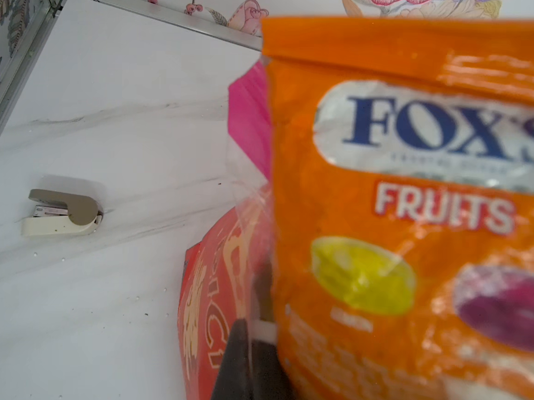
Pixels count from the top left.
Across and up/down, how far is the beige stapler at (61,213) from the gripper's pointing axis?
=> 17.9 cm left and 8.5 cm down
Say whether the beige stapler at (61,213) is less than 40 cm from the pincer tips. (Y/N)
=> Y
